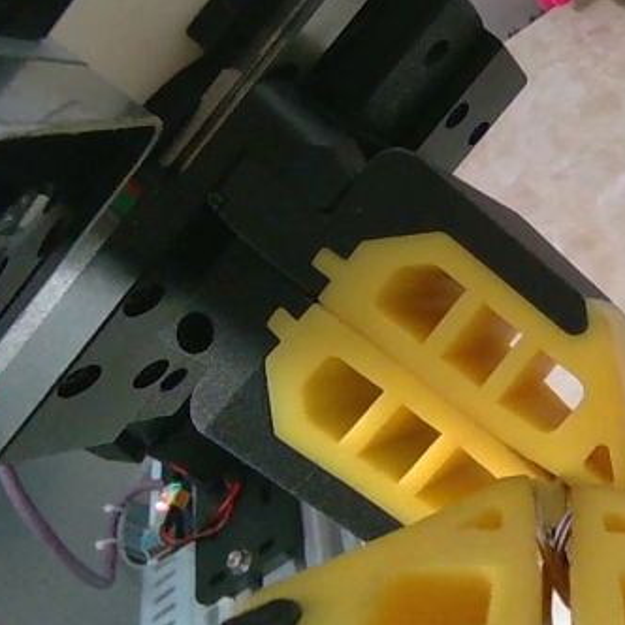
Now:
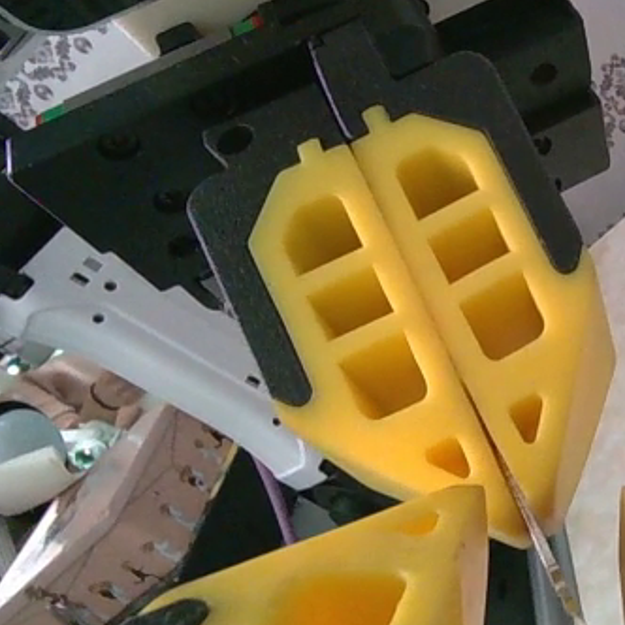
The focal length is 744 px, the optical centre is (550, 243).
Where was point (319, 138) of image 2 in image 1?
moved
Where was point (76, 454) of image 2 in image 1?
out of view
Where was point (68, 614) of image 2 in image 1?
out of view
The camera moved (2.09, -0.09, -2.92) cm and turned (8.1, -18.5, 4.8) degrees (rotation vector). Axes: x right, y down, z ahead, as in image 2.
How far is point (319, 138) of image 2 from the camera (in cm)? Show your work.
Same point in image 1: it moved, so can't triangulate
Depth by eye ≈ 11.6 cm
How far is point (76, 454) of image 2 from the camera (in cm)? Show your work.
Same point in image 1: out of view, so can't triangulate
Depth by eye ≈ 80.1 cm
